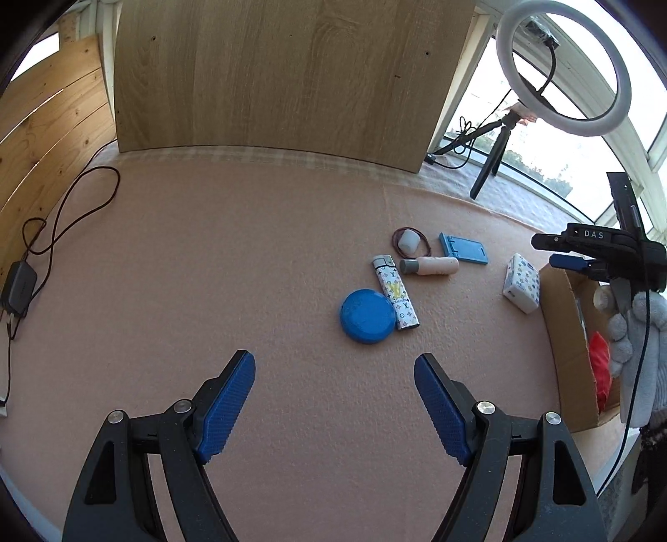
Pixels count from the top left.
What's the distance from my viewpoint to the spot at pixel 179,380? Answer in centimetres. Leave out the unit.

16.9

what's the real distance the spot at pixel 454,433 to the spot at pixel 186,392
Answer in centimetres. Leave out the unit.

18.9

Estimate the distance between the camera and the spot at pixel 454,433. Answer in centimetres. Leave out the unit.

6.6

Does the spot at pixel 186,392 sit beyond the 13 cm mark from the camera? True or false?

true

